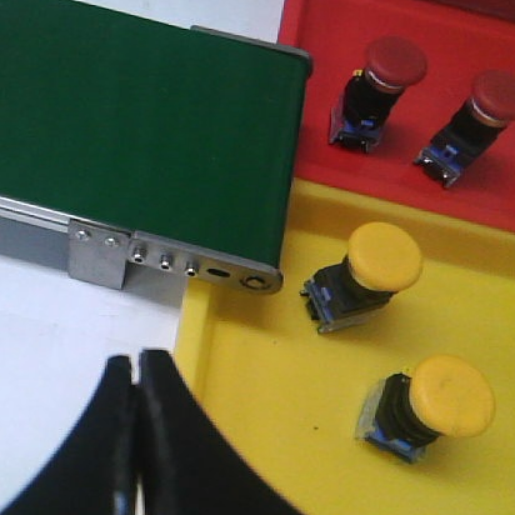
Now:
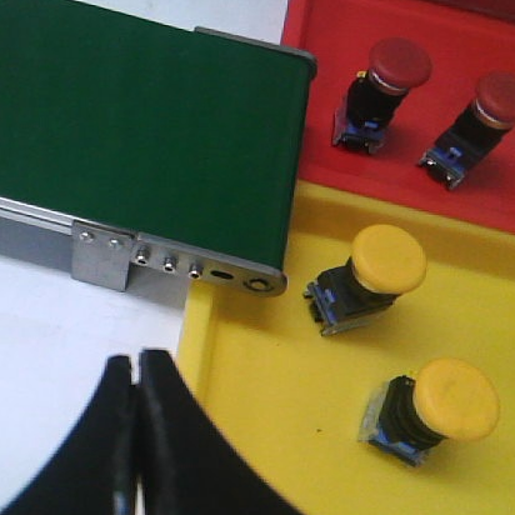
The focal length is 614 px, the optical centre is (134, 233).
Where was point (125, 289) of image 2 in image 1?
[122, 287]
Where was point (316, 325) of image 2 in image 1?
[313, 323]
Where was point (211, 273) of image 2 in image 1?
[208, 271]
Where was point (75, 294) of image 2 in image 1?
[72, 293]
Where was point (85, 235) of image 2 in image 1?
[82, 233]
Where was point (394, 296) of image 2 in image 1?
[390, 294]
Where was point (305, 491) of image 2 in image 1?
[302, 489]
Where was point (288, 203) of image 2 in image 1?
[284, 201]
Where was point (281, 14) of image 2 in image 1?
[278, 13]
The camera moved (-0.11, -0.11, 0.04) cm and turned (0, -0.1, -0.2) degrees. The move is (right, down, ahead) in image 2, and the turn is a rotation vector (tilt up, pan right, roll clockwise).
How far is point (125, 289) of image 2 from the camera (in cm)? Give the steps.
Match in image 1: (122, 287)
Lens distortion: small
Corrected for the turn = (122, 287) rotated by (0, 0.1, 0.2) degrees = (123, 287)
Disparity in x = 123 - 125 = -2 px, too small to triangulate
Estimated depth ≈ 37.1 cm
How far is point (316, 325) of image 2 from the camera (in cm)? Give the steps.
Match in image 1: (313, 323)
Lens distortion: small
Corrected for the turn = (313, 323) rotated by (0, 0.1, 0.2) degrees = (314, 324)
Disparity in x = 314 - 316 = -2 px, too small to triangulate
Estimated depth ≈ 36.7 cm
